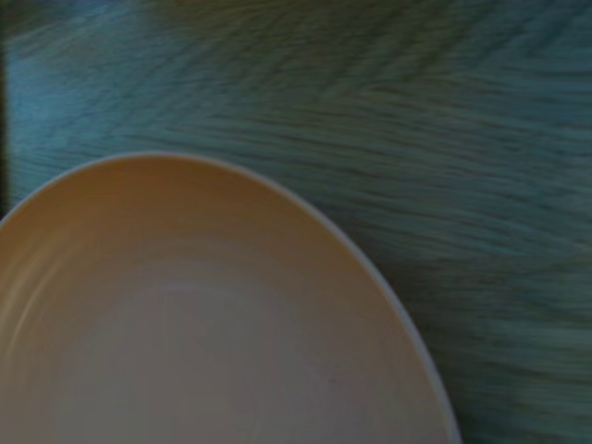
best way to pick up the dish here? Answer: Grip it by the thin rim and keep it level as you lift.
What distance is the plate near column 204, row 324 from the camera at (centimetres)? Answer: 18.3
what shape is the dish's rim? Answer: round, curved
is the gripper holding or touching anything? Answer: no gripper visible, nothing seen held
